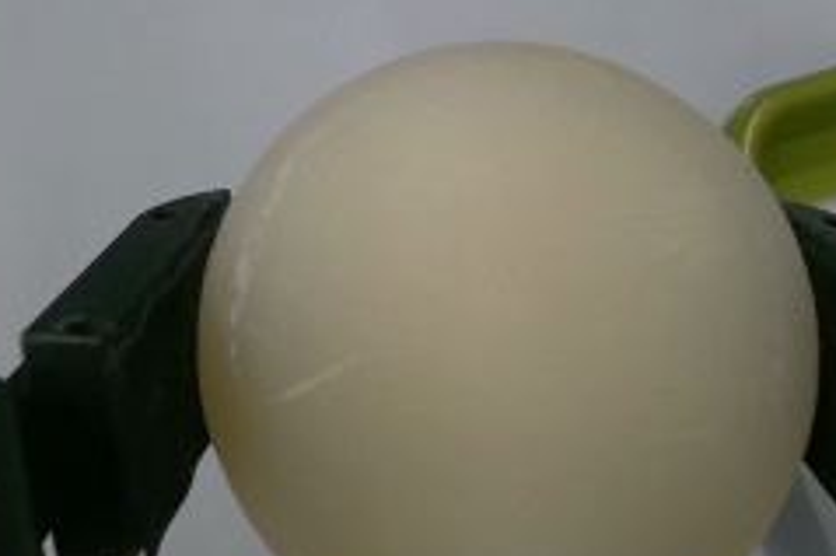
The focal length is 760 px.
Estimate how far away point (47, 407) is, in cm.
6.4
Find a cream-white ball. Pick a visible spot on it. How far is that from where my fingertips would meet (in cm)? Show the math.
Where the fingertips would meet: at (471, 240), depth ≈ 11.2 cm
Cream-white ball: at (508, 351), depth ≈ 7.0 cm
Ahead = object depth - fingertip depth = 7.0 - 11.2 = -4.2 cm
Right of the fingertips ≈ 0.0 cm
Down from the fingertips ≈ 0.7 cm
Straight-line distance = sqrt(ahead^2 + right^2 + down^2) = sqrt((-4.2)^2 + 0.0^2 + 0.7^2) = 4.3 cm
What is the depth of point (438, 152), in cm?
7.5
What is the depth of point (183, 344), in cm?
7.8
